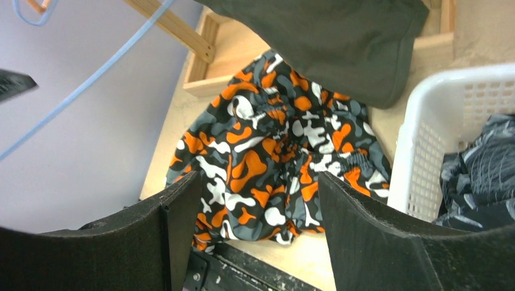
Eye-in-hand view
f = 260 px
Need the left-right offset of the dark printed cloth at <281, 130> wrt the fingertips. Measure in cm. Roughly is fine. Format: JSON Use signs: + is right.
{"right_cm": 3}
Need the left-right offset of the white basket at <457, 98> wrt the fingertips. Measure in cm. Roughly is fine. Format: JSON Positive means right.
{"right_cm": 22}
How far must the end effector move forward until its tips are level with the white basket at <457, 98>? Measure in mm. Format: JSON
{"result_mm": 144}
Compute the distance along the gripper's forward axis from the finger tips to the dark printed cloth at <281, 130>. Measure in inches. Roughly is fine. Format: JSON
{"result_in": 8}
